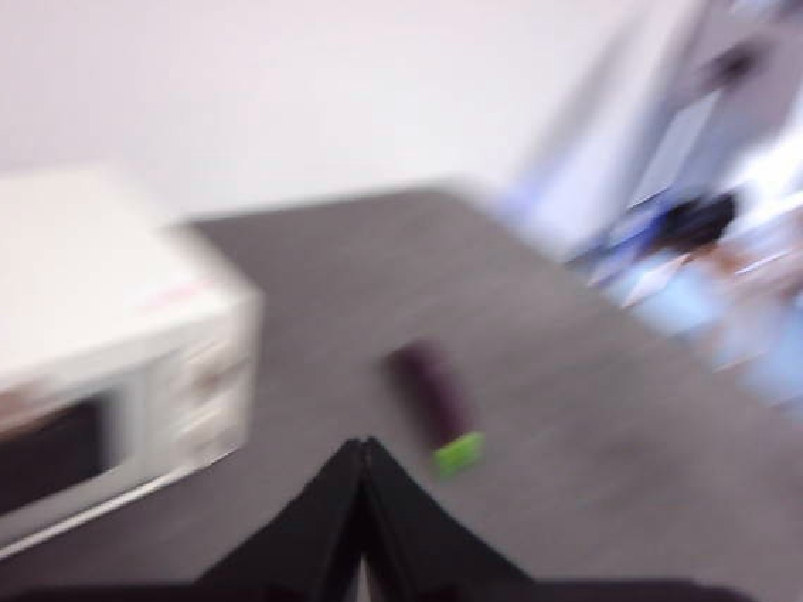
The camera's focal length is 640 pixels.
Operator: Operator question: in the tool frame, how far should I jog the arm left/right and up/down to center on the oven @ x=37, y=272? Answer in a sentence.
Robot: Move the gripper 20.7 cm left and 3.9 cm down.
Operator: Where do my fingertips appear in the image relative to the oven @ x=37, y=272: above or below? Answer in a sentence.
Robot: In the image, the fingertips are below the oven @ x=37, y=272.
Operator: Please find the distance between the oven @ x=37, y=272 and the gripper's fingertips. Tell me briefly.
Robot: Distance from the fingertips to the oven @ x=37, y=272: 36.2 cm.
